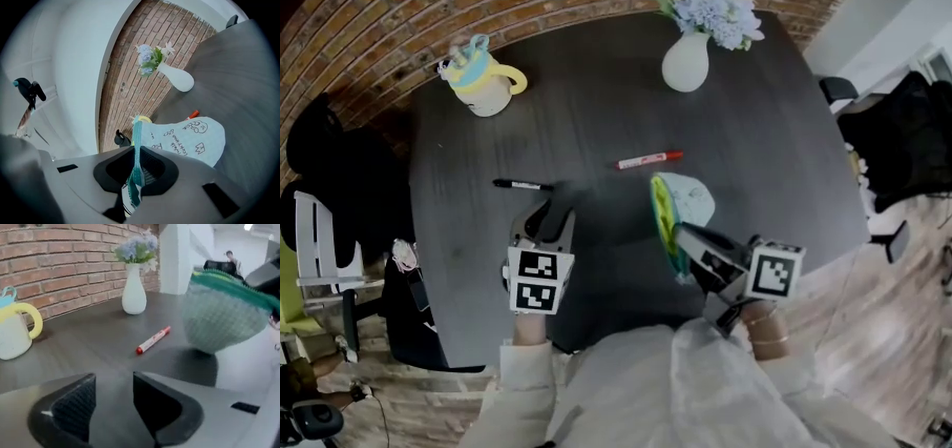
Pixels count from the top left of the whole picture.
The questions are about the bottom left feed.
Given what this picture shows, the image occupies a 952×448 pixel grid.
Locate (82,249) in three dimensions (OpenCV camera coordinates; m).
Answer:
(-0.275, -0.432, 0.430)

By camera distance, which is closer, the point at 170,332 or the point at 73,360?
the point at 73,360

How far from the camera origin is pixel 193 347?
0.287 m

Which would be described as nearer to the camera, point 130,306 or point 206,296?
point 206,296

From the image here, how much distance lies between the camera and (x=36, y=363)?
0.207m

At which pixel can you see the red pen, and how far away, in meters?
(151,340), 0.288 meters

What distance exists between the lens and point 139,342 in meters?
0.304

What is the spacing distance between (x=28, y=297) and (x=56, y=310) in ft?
0.471

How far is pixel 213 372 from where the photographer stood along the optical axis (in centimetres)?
21.8

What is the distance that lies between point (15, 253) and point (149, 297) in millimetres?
748

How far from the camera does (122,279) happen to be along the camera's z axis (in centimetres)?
72.7

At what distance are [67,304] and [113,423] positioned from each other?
1.761ft

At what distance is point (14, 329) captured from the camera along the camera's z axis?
18.9 centimetres

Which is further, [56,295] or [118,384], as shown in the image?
[56,295]

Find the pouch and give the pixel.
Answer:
(225, 318)

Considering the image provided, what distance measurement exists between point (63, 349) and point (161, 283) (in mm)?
1157

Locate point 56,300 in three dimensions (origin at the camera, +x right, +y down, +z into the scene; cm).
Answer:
(-38.1, -15.5, 42.5)

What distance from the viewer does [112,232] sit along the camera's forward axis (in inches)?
20.61

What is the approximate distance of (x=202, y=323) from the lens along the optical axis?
7.06 inches
